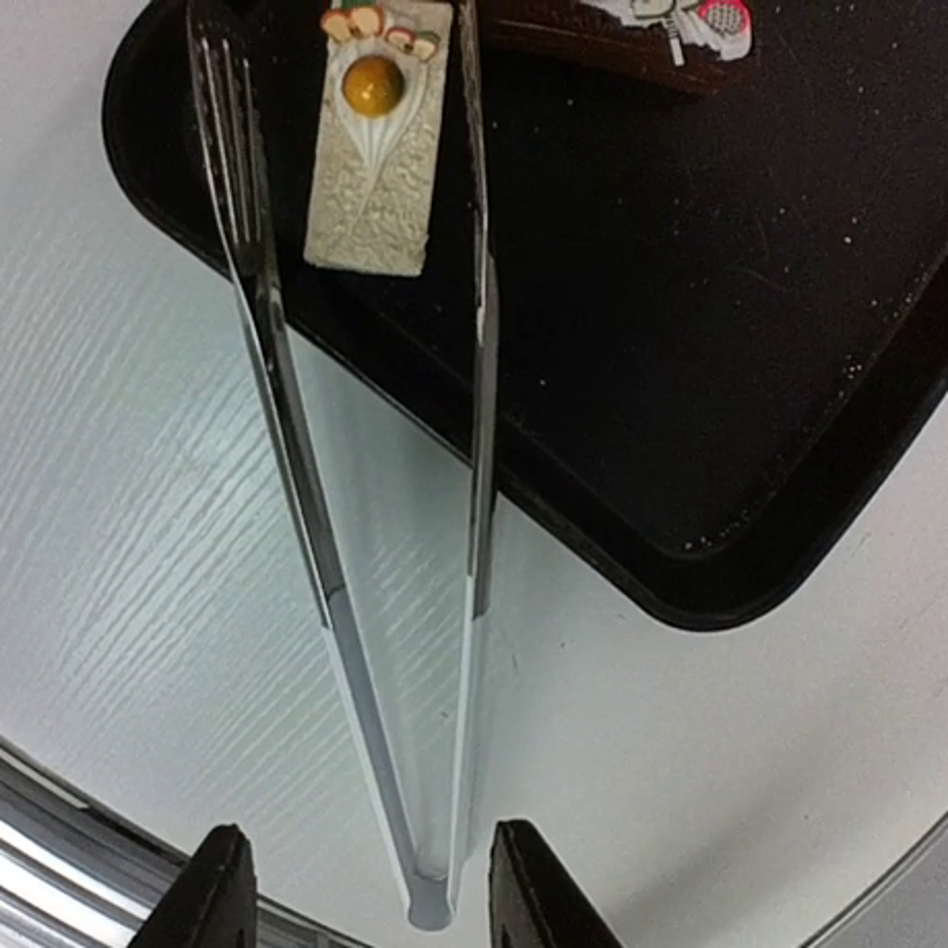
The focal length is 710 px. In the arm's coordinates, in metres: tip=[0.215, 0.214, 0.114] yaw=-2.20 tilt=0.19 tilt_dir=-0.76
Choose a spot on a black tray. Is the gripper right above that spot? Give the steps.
Black tray: pixel (752, 277)
Going straight down, the gripper lands at: (361, 565)
Offset right in the picture ≈ 0.117 m
Offset up in the picture ≈ 0.088 m
Picture right, in the arm's axes = (cos(yaw), sin(yaw)) = (cos(-2.20), sin(-2.20)) = (-0.589, -0.808)
Picture up, in the arm's axes = (-sin(yaw), cos(yaw)) = (0.808, -0.589)
Move = offset right * picture right + offset up * picture up = 0.117 * (-0.589, -0.808) + 0.088 * (0.808, -0.589) = (0.002, -0.146) m
Target = tip + move = (0.215, 0.214) + (0.002, -0.146) = (0.217, 0.068) m
Length of the move = sqrt(0.002^2 + (-0.146)^2) = 0.146 m
Lined up (within 0.02 m)? 0.146 >= 0.02, so no
